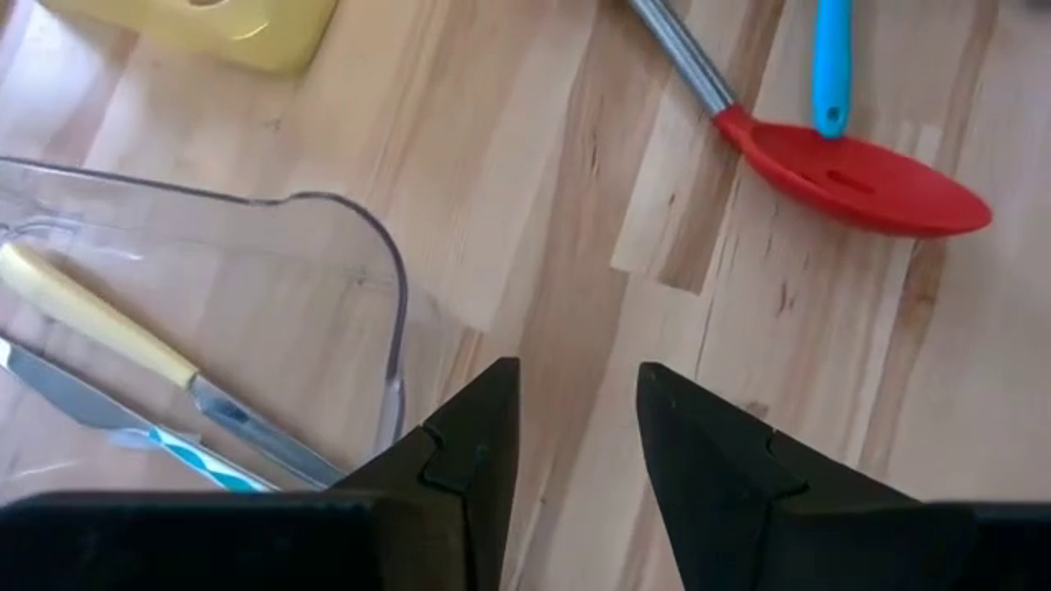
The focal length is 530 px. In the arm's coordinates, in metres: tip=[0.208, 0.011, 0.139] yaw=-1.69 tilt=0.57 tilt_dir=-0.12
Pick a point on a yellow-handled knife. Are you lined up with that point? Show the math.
Yellow-handled knife: pixel (99, 320)
Going straight down, the gripper lands at: (553, 410)
Error right in the image ≈ -0.208 m
Error up in the image ≈ 0.041 m
Image right, in the arm's axes = (cos(yaw), sin(yaw)) = (cos(-1.69), sin(-1.69)) = (-0.119, -0.993)
Image up, in the arm's axes = (-sin(yaw), cos(yaw)) = (0.993, -0.119)
Move = error right × image right + error up × image up = -0.208 × (-0.119, -0.993) + 0.041 × (0.993, -0.119) = (0.065, 0.202) m
New position = tip + move = (0.208, 0.011) + (0.065, 0.202) = (0.273, 0.213) m
Distance to move = √(0.065² + 0.202²) = 0.212 m
Lined up (within 0.02 m)? 0.212 ≥ 0.02, so no
